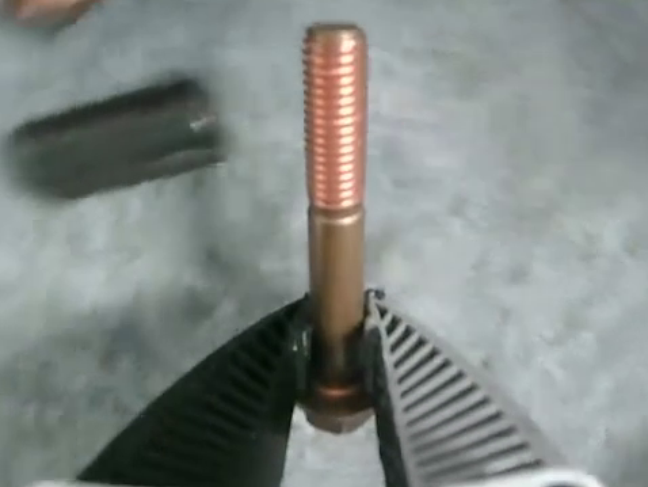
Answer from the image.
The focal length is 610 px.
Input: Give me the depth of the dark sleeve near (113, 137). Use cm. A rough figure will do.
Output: 13
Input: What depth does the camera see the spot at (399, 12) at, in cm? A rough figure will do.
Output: 12
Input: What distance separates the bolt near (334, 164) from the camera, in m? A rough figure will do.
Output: 0.10
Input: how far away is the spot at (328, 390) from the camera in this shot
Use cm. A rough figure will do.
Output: 12
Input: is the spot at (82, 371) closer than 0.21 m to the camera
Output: Yes
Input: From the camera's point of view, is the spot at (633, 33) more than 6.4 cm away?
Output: Yes
